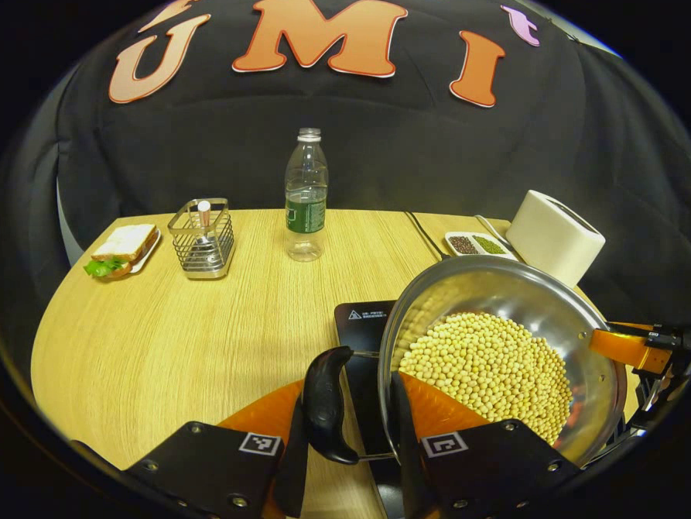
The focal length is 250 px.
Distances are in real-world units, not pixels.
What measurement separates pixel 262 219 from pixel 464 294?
1.428 feet

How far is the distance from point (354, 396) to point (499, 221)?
704 millimetres

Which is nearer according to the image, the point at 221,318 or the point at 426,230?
the point at 221,318

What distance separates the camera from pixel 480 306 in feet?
0.79

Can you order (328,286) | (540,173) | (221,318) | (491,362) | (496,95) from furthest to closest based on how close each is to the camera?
(540,173) > (496,95) > (328,286) > (221,318) > (491,362)

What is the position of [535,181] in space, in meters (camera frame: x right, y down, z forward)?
(0.677, -0.317, 0.648)

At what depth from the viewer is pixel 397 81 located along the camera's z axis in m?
0.44

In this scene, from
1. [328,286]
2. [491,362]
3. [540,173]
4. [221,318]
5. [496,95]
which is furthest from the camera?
[540,173]

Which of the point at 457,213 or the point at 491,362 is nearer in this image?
the point at 491,362

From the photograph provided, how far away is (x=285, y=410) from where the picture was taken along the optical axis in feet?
0.32

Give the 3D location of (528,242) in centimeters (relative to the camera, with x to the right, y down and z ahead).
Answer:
(41.3, -4.3, 44.9)

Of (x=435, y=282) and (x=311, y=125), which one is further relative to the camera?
(x=311, y=125)

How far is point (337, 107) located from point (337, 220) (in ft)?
1.04

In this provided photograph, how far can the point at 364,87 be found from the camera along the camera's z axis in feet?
1.47

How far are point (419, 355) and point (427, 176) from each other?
0.59 meters

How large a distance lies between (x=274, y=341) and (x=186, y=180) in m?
0.57

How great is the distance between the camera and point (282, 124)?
0.50 m

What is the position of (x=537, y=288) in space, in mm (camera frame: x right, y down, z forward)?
(217, 37, 217)

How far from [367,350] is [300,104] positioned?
0.58 metres

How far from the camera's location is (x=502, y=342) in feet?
0.69

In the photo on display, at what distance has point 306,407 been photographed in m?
0.10

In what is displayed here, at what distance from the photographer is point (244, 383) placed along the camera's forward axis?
0.760 ft

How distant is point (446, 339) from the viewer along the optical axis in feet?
0.69
